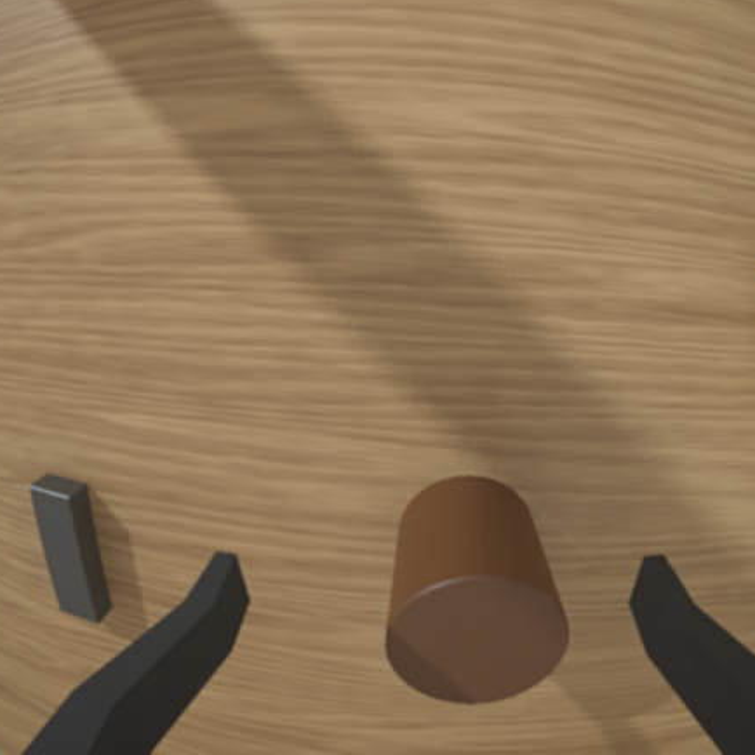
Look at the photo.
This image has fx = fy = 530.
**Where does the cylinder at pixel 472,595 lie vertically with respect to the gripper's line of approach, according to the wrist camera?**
20mm down.

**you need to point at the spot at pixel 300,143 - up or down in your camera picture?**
Up.

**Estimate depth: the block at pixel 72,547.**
196mm.

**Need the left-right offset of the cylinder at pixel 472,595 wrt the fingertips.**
9mm right.

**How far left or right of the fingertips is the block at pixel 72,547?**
174mm left.

